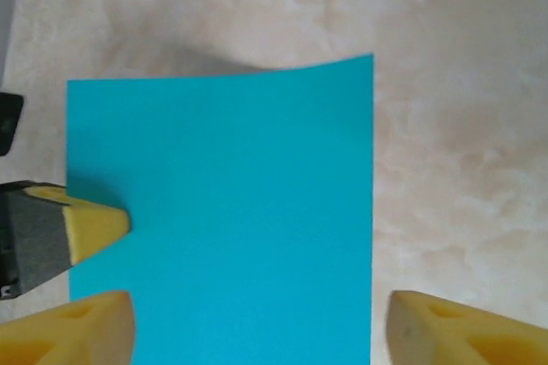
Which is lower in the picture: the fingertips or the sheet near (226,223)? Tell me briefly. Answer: In the picture, the fingertips appear lower than the sheet near (226,223).
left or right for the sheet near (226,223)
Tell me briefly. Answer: Left, judging by the image.
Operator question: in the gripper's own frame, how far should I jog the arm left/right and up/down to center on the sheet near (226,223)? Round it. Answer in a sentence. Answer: It's 0.02 m left and 0.07 m down in the gripper's frame.
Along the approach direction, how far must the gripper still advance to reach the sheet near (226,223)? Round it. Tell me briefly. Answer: Roughly 0.14 m ahead of the tips.
